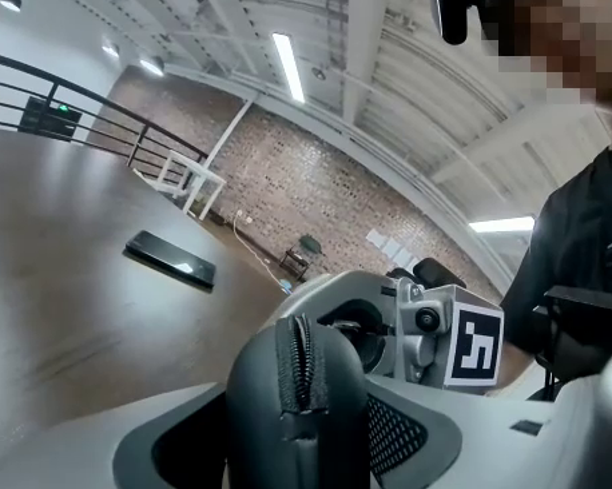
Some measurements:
### Where along the depth axis is the spot at pixel (x=294, y=191), counting from the camera? Measure in m.
3.76 metres

### How far do you reckon the spot at pixel (x=221, y=179) is from the spot at pixel (x=291, y=219)? Measure in m.
1.43 metres

### Check whether the distance from the camera to the spot at pixel (x=247, y=235) is below 5.9 metres. Reply YES or NO.
YES

### what is distance of the spot at pixel (x=380, y=261) to the camera
Measure in m.
3.66 metres

### What's the camera depth reading for the spot at pixel (x=412, y=142)? Measure in m.
3.03 metres

### Give me the depth of the spot at pixel (x=370, y=218). Measure in m.
3.65 metres

